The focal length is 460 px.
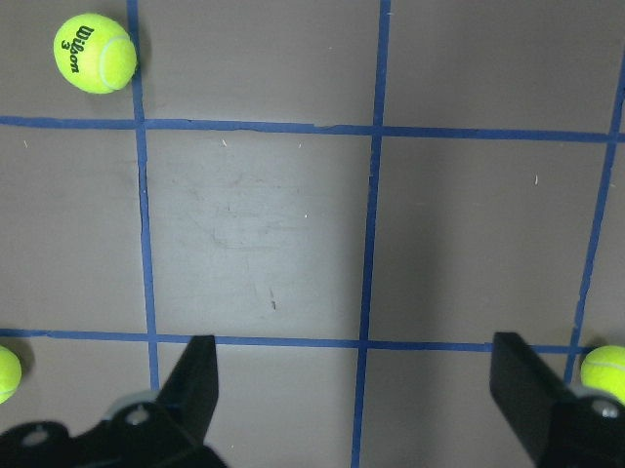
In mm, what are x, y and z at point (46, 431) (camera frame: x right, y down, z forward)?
(-57, 41, 94)

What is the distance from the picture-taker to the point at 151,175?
1.545ft

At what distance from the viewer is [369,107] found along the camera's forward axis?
454mm

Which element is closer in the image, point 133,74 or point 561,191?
point 133,74

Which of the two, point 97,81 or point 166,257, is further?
point 166,257

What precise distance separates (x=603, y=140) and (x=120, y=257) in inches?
20.36

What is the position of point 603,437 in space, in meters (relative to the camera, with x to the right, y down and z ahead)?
(0.055, 0.040, 0.089)

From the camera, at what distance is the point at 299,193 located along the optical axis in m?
0.475

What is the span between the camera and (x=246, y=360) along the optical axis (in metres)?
0.523

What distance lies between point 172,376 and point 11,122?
1.513 ft

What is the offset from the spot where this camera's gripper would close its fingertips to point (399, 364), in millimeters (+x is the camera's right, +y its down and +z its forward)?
(79, 113, 364)

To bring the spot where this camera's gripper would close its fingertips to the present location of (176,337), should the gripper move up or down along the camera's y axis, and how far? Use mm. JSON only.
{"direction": "down", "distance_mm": 81}

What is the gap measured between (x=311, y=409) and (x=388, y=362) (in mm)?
108

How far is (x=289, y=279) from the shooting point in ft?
1.636

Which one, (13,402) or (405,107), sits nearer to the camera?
(405,107)

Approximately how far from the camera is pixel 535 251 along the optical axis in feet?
1.608

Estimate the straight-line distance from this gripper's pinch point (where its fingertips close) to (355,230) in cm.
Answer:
33.0

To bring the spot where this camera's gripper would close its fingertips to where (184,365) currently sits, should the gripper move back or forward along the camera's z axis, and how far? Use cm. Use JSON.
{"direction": "back", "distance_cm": 3.6}

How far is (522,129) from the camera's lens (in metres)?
0.459

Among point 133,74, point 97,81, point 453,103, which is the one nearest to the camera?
point 97,81

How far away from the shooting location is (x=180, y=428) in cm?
10.2

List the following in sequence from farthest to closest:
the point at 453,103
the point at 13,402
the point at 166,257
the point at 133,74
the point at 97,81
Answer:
the point at 13,402 → the point at 166,257 → the point at 453,103 → the point at 133,74 → the point at 97,81

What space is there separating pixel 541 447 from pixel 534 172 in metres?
0.442

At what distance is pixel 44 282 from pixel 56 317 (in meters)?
0.042

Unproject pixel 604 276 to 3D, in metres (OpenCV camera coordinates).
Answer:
(0.309, 0.048, 0.497)

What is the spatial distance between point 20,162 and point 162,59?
0.184 meters

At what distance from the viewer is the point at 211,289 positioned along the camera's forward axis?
19.75 inches
